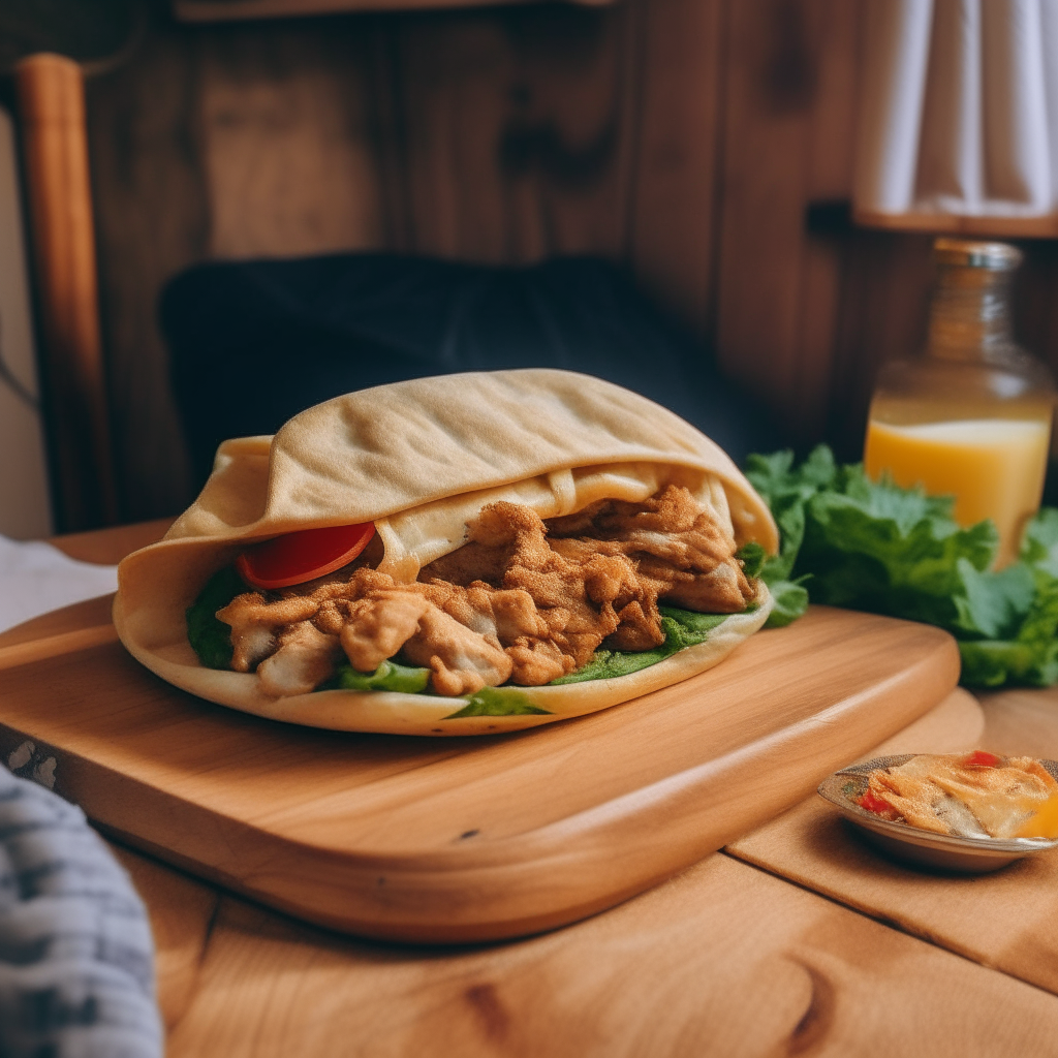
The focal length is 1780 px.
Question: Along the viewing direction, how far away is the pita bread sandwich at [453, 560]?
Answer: 55.2 cm.

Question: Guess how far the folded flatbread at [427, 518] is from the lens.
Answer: 54.4 cm.

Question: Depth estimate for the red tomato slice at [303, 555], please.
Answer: 54.4 cm.

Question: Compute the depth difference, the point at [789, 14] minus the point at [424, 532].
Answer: 25.4 cm.

